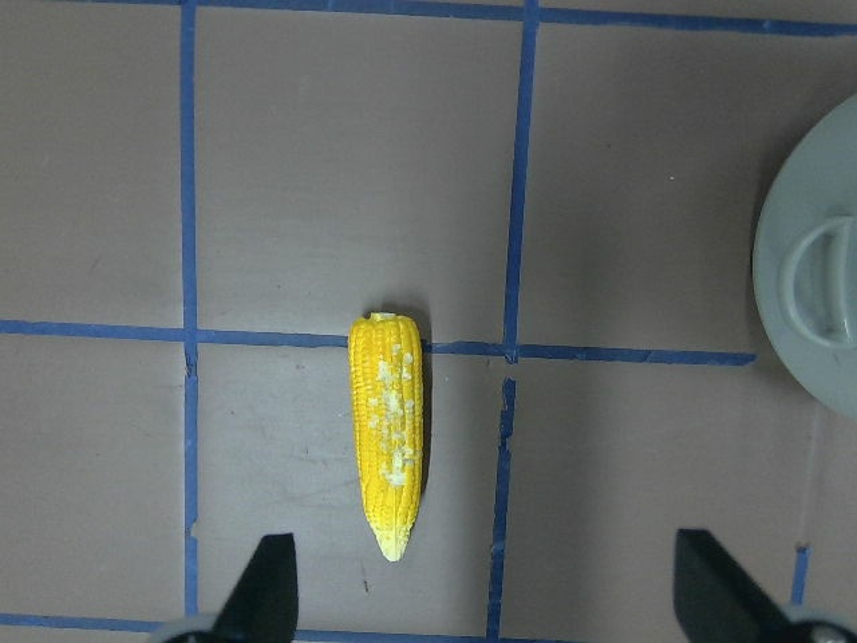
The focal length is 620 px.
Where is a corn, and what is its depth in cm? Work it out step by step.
Pixel: (384, 354)
Edges: (383, 313), (395, 561)
Size in the image = sqrt((395 - 383)^2 + (561 - 313)^2) = 248 px
Actual size ≈ 18.1 cm
Distance from the camera = focal length * actual size / size in the image = 620 * 18.1 / 248 = 45.2 cm
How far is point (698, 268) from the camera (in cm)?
45.3
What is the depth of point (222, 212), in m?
0.448
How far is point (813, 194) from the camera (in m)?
0.397
